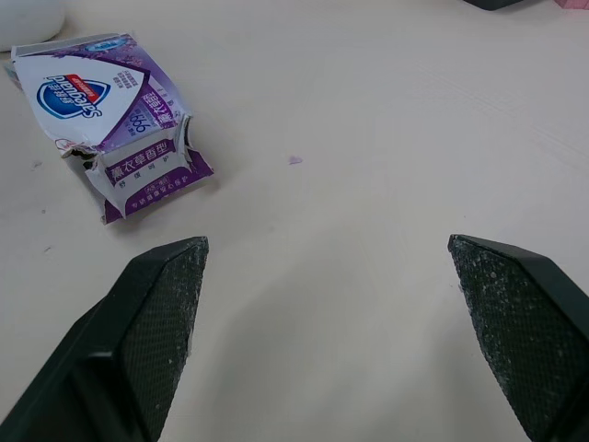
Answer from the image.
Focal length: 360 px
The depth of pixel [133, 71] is 6.7 in.
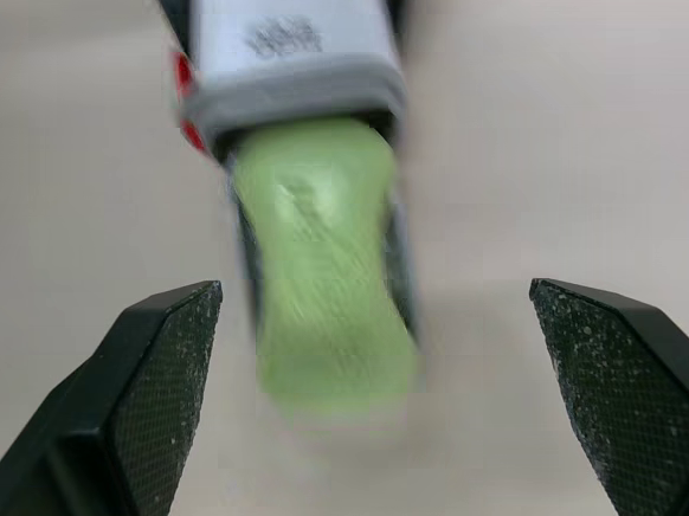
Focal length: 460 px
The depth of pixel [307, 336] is 4.4 in.
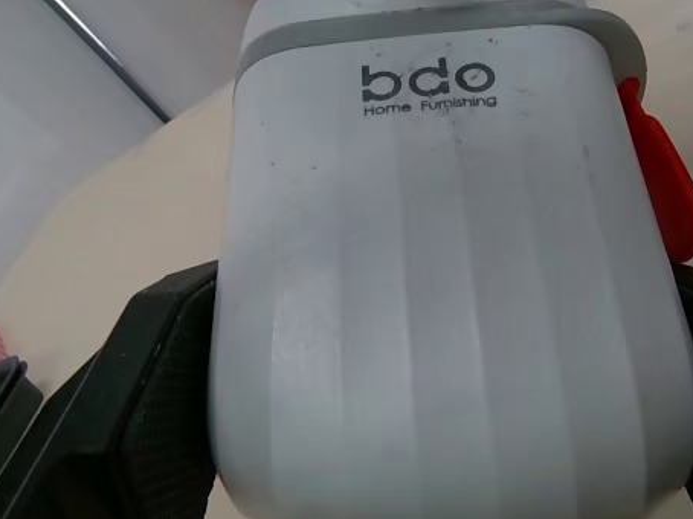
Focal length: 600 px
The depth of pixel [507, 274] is 2.7 in.
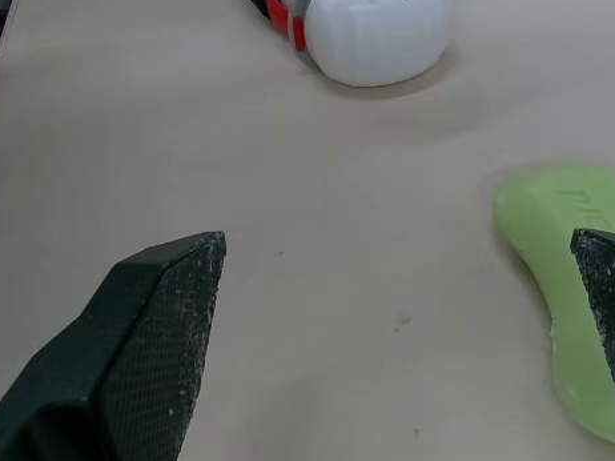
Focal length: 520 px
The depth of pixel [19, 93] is 10.0 in.
